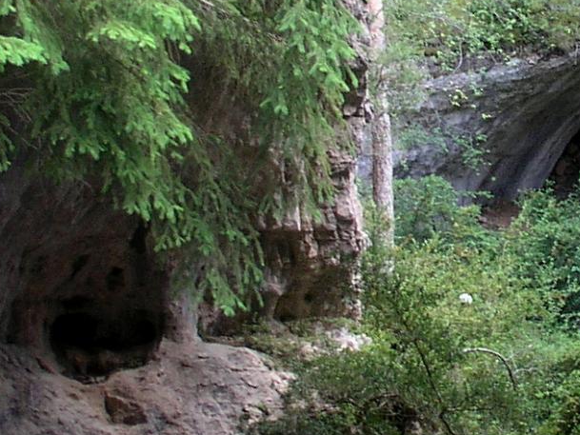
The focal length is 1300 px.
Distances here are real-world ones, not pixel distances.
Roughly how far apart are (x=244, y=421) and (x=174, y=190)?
4.08 metres

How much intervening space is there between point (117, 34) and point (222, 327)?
7061mm

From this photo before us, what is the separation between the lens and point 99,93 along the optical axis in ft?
22.9

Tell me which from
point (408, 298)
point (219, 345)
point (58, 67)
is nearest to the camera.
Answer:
point (58, 67)

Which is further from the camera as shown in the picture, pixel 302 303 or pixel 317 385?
pixel 302 303

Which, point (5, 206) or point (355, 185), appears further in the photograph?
point (355, 185)

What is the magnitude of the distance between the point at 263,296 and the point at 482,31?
11.7 m

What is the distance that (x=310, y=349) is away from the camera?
42.0 ft

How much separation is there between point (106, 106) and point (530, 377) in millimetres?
5259

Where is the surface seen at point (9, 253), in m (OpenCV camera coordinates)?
(-2.37, 0.30, 11.11)

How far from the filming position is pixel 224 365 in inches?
482

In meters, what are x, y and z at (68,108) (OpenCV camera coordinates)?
(-1.22, -0.60, 7.19)

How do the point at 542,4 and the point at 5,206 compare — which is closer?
the point at 5,206

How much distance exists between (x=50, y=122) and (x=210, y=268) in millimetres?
1827

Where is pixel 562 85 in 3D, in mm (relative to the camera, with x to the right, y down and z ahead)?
(5172, -2512, 24379)

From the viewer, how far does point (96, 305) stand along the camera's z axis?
1264cm

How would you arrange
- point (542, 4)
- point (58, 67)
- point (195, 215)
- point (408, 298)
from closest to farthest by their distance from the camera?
point (58, 67) → point (195, 215) → point (408, 298) → point (542, 4)

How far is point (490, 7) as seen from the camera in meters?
23.7

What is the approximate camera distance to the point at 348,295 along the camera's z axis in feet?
44.6

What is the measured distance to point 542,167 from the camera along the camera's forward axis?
26833mm

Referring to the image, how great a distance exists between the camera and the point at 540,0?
942 inches

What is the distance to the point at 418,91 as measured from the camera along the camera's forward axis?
23.2 m

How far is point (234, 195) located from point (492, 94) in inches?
603
